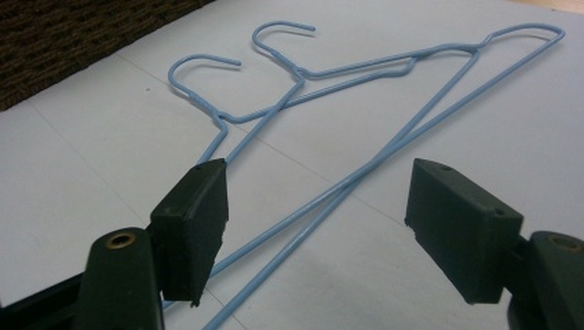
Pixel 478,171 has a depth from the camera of 183 millimeters.
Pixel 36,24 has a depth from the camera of 258 millimeters.
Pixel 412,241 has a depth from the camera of 159 millimeters.
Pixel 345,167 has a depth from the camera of 195 millimeters.
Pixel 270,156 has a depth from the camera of 206 millimeters.
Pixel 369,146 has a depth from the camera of 204 millimeters.
